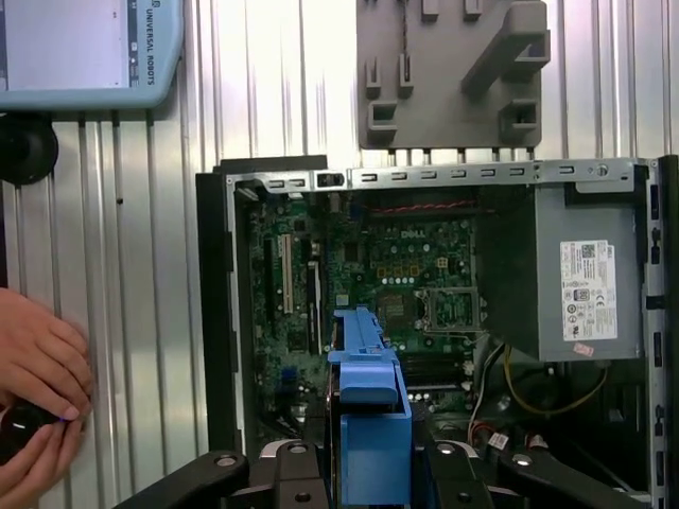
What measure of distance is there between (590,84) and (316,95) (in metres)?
0.32

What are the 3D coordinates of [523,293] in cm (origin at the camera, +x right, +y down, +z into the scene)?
(15.6, 2.7, 35.2)

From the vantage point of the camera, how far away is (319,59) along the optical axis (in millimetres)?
481

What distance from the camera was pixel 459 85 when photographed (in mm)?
473

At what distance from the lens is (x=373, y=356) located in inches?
5.81

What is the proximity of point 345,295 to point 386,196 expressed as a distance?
0.563 feet

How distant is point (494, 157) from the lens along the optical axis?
48.7 centimetres

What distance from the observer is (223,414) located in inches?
12.37

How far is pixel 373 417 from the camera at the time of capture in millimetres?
126

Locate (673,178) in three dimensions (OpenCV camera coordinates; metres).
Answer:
(0.250, -0.061, 0.309)

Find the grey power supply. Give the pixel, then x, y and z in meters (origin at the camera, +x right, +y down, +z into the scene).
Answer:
[589, 287], at (0.197, 0.021, 0.326)

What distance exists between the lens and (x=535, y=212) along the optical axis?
12.82 inches

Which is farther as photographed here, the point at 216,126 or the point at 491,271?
the point at 216,126

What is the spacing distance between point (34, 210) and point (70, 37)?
7.81 inches

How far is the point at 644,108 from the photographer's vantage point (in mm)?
479

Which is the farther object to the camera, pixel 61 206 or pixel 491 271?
pixel 61 206

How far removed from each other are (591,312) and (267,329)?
31.3 centimetres
